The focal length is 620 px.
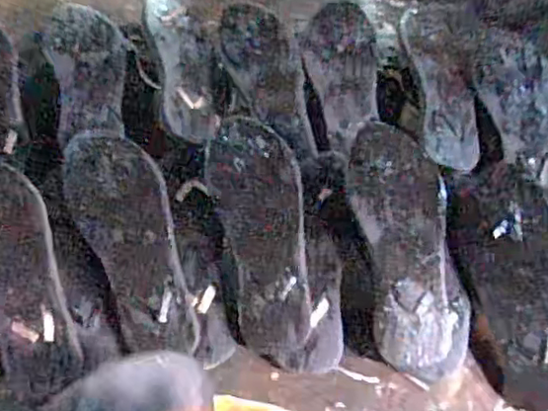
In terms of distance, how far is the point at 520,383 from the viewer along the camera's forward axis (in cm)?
60.6

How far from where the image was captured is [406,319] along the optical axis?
0.60 meters

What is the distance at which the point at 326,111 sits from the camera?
74.4 centimetres

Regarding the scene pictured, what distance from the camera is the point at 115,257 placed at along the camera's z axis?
618 millimetres

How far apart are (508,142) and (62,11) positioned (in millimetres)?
562

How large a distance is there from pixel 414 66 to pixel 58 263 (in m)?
0.47

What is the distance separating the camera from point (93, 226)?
627 millimetres

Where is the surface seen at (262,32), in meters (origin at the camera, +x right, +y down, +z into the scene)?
(-0.015, -0.217, 0.775)

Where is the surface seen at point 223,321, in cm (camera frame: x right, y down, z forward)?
(-5.2, 11.9, 63.1)

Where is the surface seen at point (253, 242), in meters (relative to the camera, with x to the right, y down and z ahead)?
(-0.022, 0.038, 0.637)

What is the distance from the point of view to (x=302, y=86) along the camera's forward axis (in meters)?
0.76

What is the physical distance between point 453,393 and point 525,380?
6.8 centimetres

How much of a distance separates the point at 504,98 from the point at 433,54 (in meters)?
0.10

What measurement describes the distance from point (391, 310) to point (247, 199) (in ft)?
0.61

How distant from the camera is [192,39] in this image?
797 mm

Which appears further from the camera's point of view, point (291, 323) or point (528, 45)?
point (528, 45)

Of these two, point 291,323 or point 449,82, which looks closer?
point 291,323

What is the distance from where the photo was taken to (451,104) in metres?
0.74

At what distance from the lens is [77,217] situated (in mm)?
631

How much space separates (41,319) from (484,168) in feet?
1.64

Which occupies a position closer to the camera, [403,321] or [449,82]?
[403,321]
